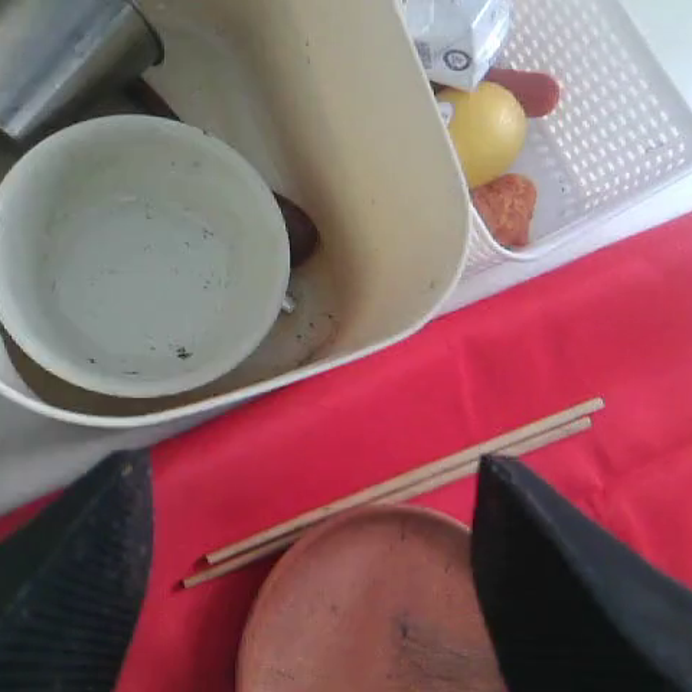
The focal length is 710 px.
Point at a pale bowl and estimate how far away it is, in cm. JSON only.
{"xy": [137, 253], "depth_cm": 35.5}
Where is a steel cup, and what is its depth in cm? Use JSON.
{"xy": [45, 59], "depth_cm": 30.9}
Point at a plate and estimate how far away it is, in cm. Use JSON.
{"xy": [375, 613], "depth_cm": 35.1}
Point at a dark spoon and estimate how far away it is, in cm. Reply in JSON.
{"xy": [299, 232], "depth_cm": 37.0}
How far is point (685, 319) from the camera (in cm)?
44.1
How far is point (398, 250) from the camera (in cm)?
29.9
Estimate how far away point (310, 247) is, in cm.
37.5
